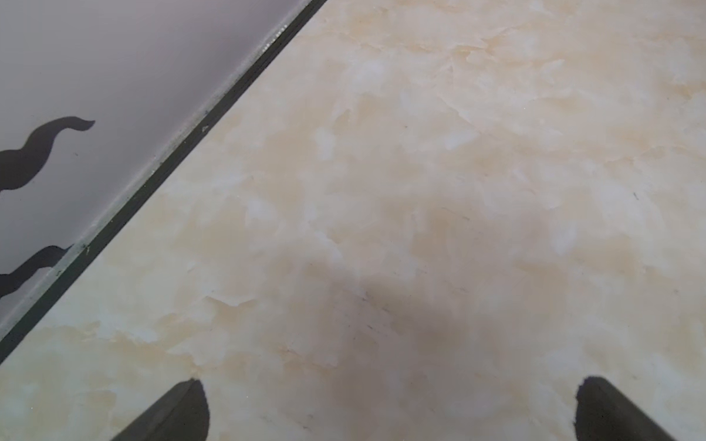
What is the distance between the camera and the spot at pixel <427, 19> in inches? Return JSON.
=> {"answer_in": 11.9}
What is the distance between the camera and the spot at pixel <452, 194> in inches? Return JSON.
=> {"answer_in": 9.0}
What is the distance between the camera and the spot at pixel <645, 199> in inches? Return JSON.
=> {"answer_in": 8.2}
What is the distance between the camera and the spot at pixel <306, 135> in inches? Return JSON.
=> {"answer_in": 10.3}
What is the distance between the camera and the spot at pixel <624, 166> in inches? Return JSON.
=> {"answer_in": 8.7}
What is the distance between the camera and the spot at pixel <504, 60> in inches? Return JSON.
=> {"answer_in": 10.7}
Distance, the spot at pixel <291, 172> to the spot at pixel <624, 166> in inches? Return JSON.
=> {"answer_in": 8.0}
